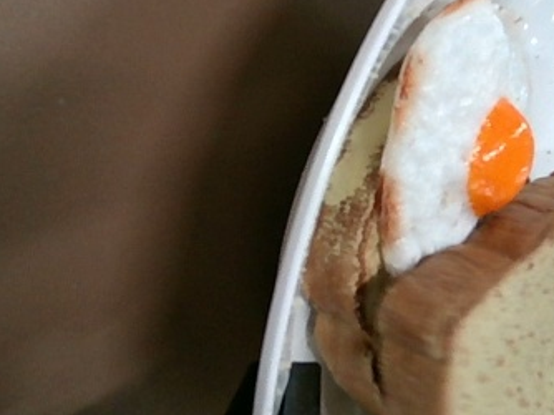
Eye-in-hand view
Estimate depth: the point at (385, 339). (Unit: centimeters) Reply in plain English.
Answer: The estimated depth of the point at (385, 339) from the camera is 14 centimeters.
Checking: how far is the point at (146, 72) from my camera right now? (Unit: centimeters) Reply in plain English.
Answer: The point at (146, 72) sits 14 centimeters from the camera.
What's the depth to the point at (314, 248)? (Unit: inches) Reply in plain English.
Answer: The point at (314, 248) lies at roughly 6 inches from the camera.
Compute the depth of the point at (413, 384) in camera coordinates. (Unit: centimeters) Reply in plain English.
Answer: The camera is separated from the point at (413, 384) by 14 centimeters.
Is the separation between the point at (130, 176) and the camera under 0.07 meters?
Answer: No.
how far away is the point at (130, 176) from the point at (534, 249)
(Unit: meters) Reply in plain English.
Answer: The distance from the point at (534, 249) to the point at (130, 176) is 0.10 meters.
